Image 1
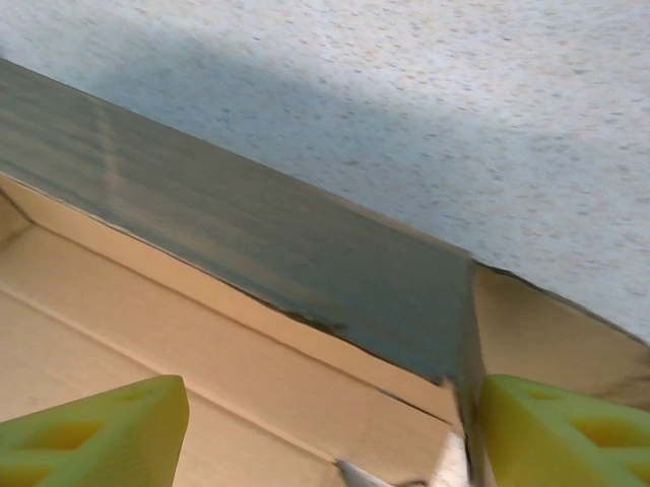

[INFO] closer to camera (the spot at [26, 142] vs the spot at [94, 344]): The spot at [26, 142]
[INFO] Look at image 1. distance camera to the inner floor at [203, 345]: 10.1 in
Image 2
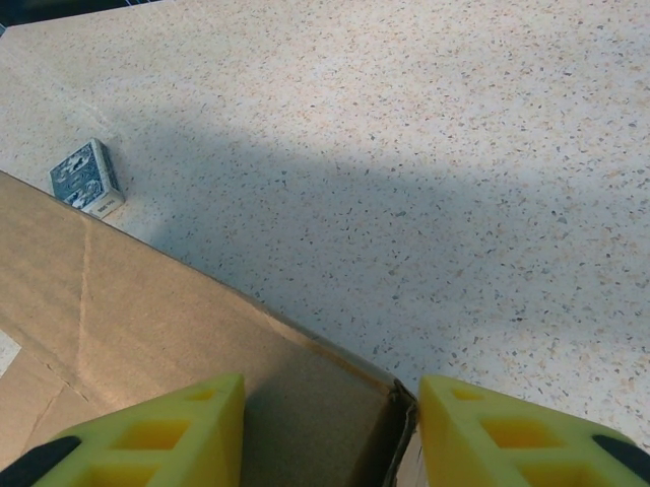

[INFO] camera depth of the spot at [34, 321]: 6.1 in
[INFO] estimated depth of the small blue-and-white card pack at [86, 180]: 15.3 in
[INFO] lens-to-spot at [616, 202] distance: 9.4 in
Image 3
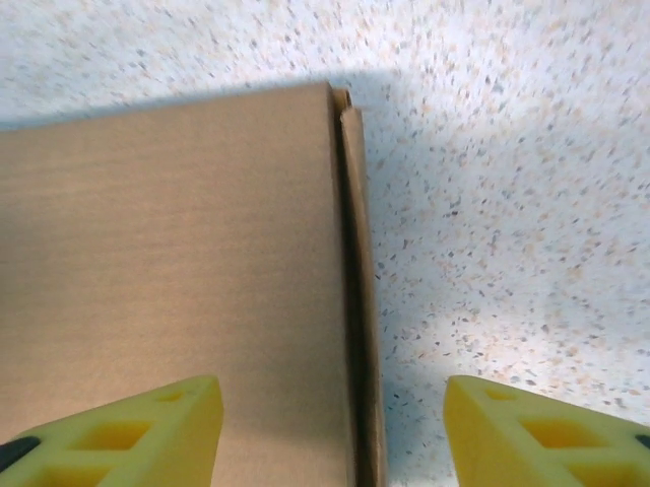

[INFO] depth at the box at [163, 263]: 5.9 in
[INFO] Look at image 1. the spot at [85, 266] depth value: 11.0 in
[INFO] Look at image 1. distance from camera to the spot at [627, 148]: 10.7 in
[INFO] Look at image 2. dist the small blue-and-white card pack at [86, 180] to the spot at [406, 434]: 16.0 in
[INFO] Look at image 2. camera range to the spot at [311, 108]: 13.9 in
